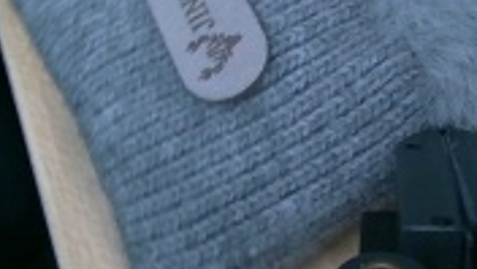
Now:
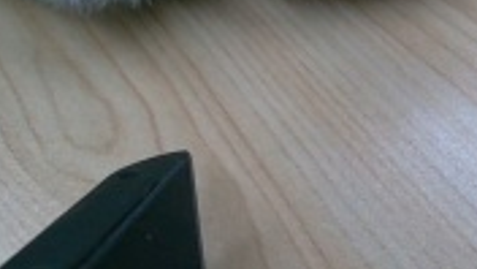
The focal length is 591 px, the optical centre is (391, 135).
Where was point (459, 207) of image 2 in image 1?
out of view
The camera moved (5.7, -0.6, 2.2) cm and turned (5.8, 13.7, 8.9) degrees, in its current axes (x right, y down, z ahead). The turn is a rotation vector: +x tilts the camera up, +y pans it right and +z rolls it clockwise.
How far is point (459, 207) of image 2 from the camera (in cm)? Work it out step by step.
Match in image 1: out of view, so can't triangulate
Depth: about 10.7 cm
